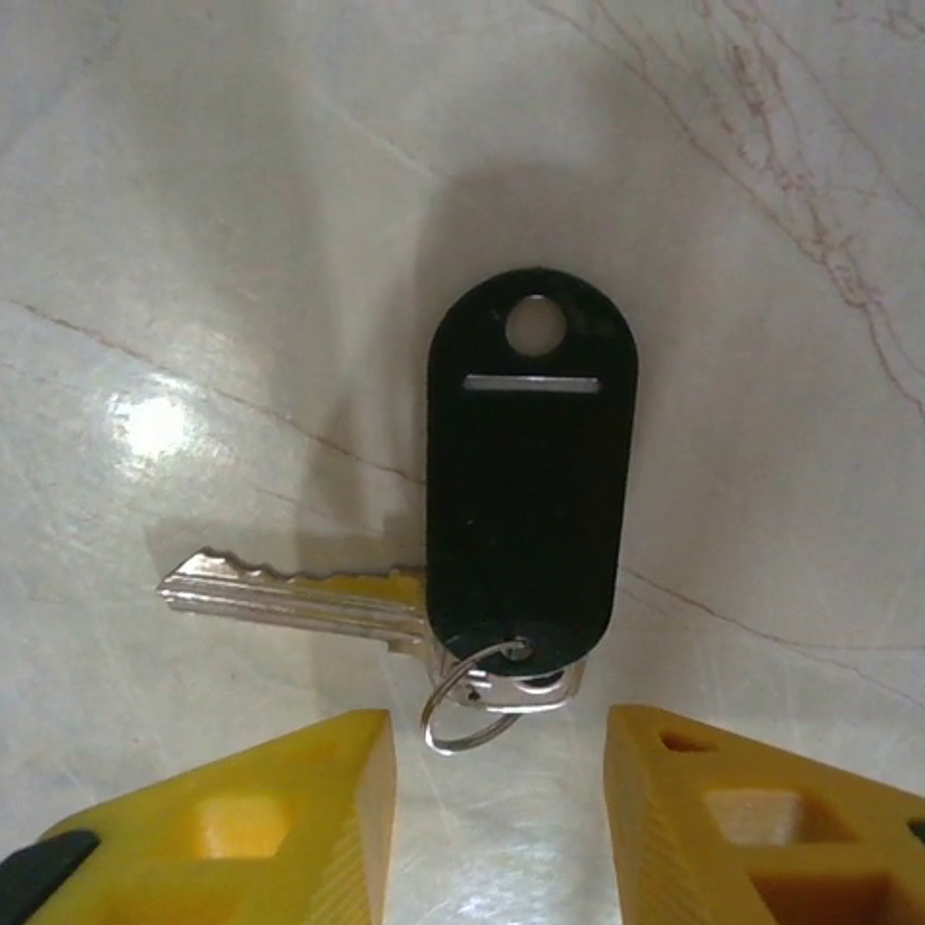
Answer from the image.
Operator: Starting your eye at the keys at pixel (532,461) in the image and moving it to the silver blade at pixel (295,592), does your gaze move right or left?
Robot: left
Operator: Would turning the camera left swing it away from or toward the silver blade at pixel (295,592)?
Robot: toward
